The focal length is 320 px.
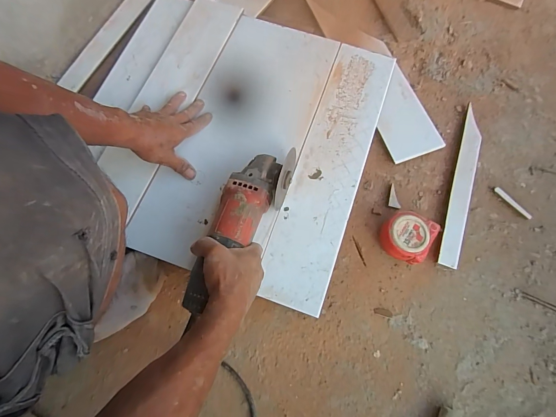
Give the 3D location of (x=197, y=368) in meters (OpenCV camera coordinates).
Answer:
(-0.077, 0.153, 0.305)

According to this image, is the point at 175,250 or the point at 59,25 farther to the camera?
the point at 59,25

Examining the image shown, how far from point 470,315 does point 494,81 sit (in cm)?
45.4

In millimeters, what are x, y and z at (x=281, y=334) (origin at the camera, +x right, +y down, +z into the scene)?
(5, 192, 484)

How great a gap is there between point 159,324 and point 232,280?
205 mm

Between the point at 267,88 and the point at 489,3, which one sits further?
the point at 489,3

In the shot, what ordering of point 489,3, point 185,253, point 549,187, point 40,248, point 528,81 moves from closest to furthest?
point 40,248, point 185,253, point 549,187, point 528,81, point 489,3

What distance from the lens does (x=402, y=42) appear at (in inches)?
25.17

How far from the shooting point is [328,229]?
0.505 meters

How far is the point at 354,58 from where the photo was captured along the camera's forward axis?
607mm

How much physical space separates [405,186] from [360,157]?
0.321 ft

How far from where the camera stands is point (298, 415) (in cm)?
45.3

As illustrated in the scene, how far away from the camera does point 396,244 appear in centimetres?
48.2

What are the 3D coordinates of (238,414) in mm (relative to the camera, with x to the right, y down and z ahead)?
(-57, 293, 452)

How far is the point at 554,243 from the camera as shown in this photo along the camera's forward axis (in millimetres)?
522

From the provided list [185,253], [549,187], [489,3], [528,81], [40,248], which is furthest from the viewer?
[489,3]

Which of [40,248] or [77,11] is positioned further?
[77,11]

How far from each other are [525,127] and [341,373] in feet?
1.804

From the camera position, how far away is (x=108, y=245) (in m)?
0.230

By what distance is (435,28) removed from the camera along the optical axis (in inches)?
25.50

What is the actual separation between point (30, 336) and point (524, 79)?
2.747 ft

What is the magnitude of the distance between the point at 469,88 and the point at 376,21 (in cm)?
23.4

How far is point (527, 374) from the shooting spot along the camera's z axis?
1.527ft
